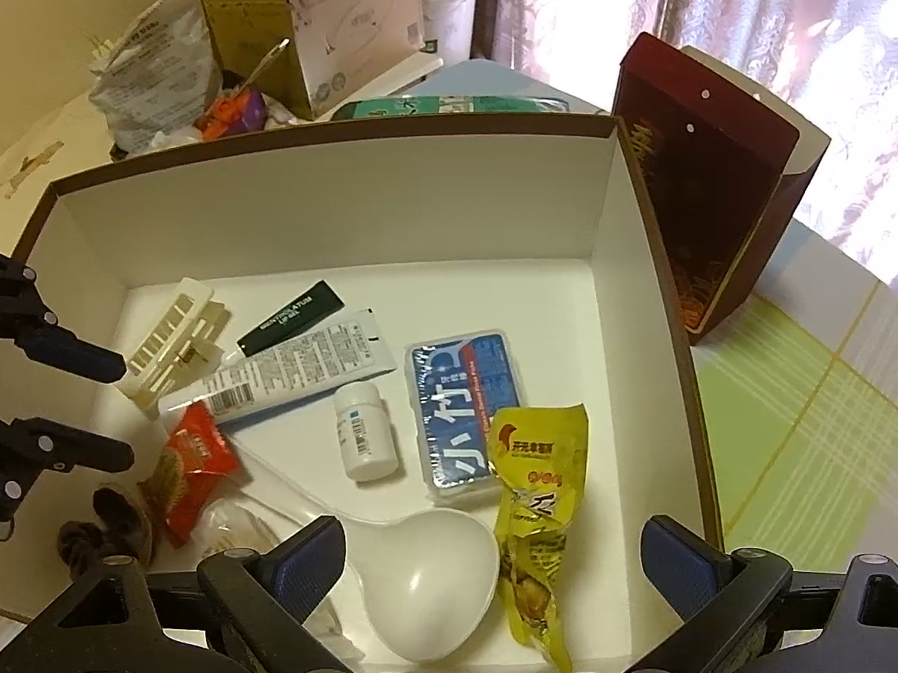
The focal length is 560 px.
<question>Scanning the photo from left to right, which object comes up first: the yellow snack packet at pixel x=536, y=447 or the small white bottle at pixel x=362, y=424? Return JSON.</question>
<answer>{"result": "the small white bottle"}</answer>
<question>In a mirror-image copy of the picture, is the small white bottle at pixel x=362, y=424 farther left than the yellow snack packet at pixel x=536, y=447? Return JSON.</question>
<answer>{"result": "no"}</answer>
